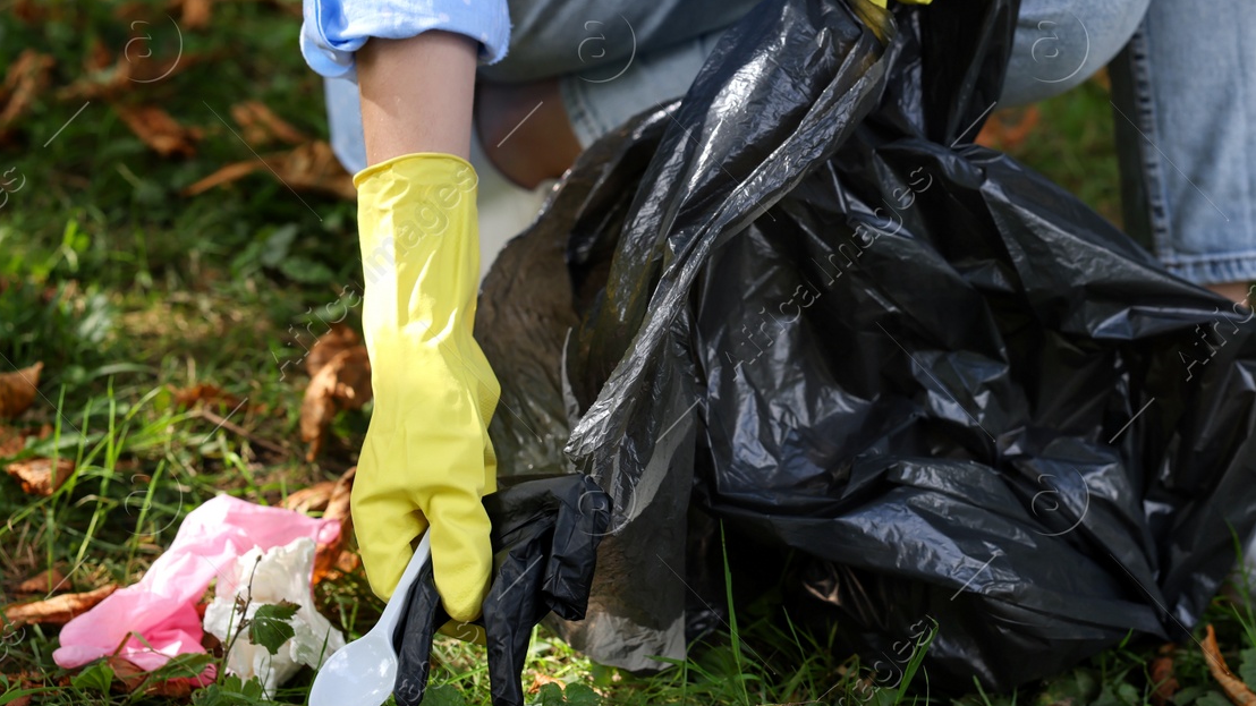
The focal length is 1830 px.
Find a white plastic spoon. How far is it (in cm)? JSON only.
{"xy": [364, 661], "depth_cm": 84.3}
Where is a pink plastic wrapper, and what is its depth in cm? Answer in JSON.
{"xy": [183, 585], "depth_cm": 97.0}
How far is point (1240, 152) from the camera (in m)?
1.101
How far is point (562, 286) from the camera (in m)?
1.013
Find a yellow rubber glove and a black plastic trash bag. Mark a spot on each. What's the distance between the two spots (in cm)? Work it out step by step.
Yellow rubber glove: at (425, 380), depth ≈ 87.0 cm
Black plastic trash bag: at (874, 359), depth ≈ 97.7 cm
Gap in the image plane ≈ 21.6 cm
Depth gap = 97.7 - 87.0 = 10.7 cm
Distance = √(gap in the image plane² + depth gap²) = √(21.6² + 10.7²) = 24.1 cm
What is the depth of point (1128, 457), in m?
1.010
